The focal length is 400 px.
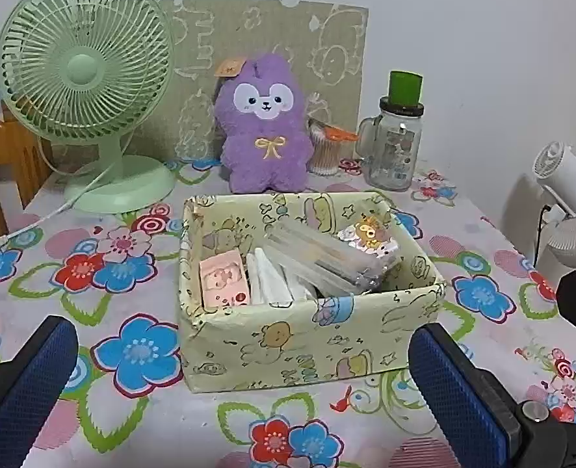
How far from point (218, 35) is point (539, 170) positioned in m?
0.688

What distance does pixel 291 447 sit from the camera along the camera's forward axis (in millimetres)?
267

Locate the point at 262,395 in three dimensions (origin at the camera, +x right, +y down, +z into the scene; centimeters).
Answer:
(-1.8, 13.0, 30.3)

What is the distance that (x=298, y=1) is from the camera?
576 millimetres

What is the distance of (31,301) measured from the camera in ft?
1.151

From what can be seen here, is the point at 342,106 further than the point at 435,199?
Yes

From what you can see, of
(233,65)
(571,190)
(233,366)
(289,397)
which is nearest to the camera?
(233,366)

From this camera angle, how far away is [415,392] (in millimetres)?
314

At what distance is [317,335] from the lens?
27.1 cm

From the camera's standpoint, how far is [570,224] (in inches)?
28.17

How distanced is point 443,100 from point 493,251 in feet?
1.167

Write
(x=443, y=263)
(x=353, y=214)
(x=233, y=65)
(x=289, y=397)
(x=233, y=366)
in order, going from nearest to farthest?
(x=233, y=366), (x=289, y=397), (x=353, y=214), (x=443, y=263), (x=233, y=65)

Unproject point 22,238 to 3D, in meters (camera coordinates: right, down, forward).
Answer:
(-0.344, 0.011, 0.440)

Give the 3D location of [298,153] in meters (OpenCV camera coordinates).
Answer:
(0.016, -0.119, 0.587)

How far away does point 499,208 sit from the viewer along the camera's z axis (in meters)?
0.895

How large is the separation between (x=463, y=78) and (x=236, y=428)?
731mm

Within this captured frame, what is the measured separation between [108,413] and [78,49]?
362 millimetres

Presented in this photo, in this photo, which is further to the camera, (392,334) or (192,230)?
(192,230)

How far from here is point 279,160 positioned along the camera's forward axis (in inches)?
22.52

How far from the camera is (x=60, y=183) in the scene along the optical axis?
57.0 cm

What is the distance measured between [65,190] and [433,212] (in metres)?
0.563

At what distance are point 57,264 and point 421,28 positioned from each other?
0.698 m

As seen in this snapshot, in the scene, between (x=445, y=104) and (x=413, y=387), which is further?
(x=445, y=104)
